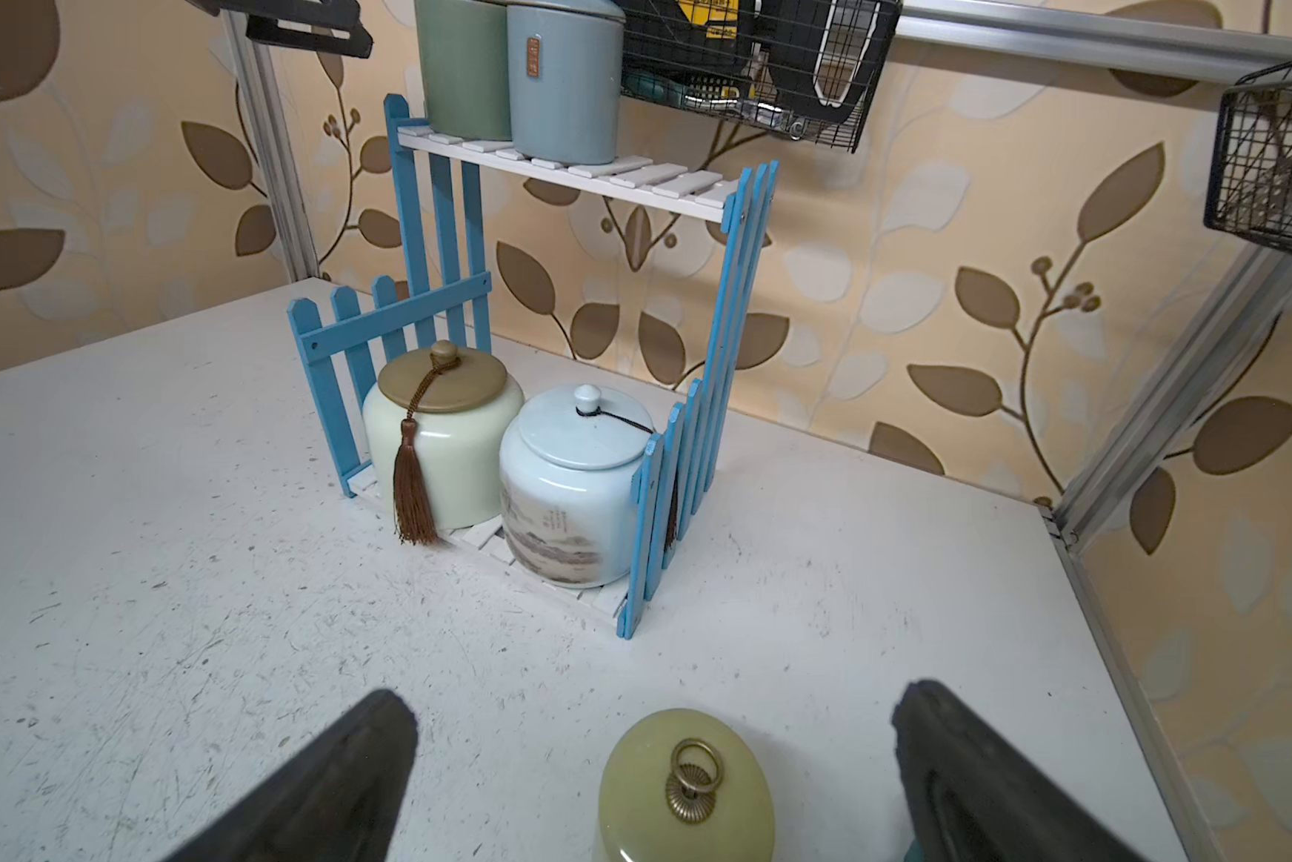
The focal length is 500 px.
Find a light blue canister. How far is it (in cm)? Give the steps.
Position in the image: (563, 35)
Edge pixels: (509, 81), (619, 81)
Apparent size = 619 - 509 = 110 px
Actual size ≈ 7.4 cm
Depth = focal length * actual size / apparent size = 500 * 7.4 / 110 = 33.6 cm
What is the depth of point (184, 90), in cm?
65.9
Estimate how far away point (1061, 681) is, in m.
0.402
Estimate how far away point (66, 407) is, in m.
0.506
